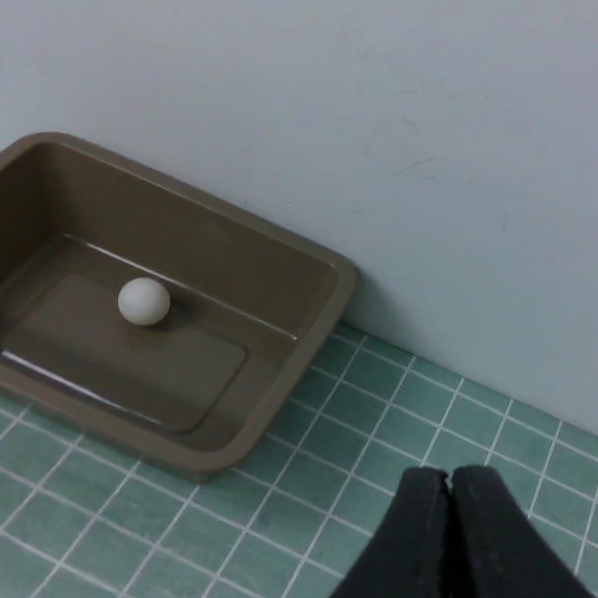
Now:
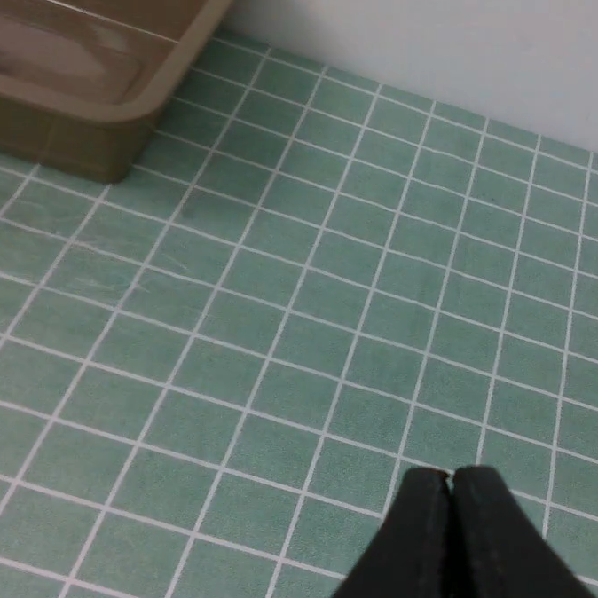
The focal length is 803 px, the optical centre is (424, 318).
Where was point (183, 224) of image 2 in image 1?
[258, 532]
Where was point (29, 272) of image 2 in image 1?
[115, 578]
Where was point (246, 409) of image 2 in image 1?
out of view
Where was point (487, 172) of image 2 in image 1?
[553, 485]
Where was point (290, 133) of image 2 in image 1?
[370, 431]
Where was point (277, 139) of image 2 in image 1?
[357, 438]
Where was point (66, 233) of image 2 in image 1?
[153, 537]
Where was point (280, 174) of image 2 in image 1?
[354, 477]
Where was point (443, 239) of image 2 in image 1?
hidden
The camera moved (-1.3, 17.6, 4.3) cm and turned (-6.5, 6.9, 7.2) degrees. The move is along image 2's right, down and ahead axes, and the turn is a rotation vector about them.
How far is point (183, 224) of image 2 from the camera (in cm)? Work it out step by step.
In image 1: (258, 532)
Lens distortion: small
Without the rotation = (258, 532) rotated by (6.5, -6.9, -7.2) degrees = (183, 467)
Parallax in y = 467 - 224 = 243 px
Pixels from centre = 467 - 318 = 149 px
Depth = (focal length · move down - pixels from centre · move ahead) / parallax = (803 · 17.6 - 149 · 4.3) / 243 = (14132.8 - 640.7) / 243 = 13492.1 / 243 = 55.5 cm
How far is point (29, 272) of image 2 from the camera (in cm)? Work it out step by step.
In image 1: (115, 578)
Lens distortion: small
Without the rotation = (115, 578) rotated by (6.5, -6.9, -7.2) degrees = (42, 534)
Parallax in y = 534 - 272 = 262 px
Pixels from centre = 534 - 318 = 216 px
Depth = (focal length · move down - pixels from centre · move ahead) / parallax = (803 · 17.6 - 216 · 4.3) / 262 = (14132.8 - 928.8) / 262 = 13204 / 262 = 50.4 cm
